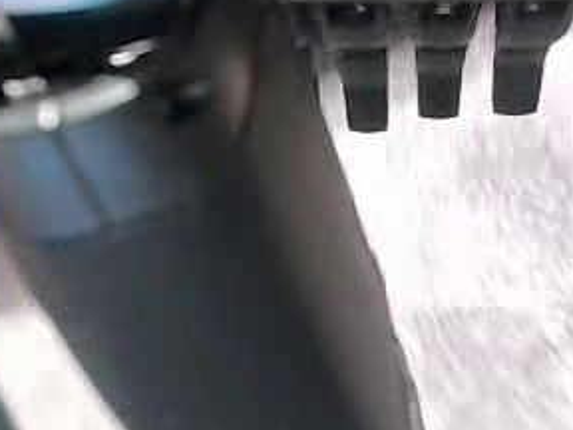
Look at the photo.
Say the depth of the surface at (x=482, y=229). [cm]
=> 46.6 cm
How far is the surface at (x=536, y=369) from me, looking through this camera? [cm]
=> 40.2 cm
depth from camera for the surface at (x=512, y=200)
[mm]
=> 469 mm
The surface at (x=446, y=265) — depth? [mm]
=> 465 mm
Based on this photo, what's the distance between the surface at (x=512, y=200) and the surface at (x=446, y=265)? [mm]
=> 78 mm
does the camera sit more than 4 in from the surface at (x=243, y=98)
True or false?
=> false
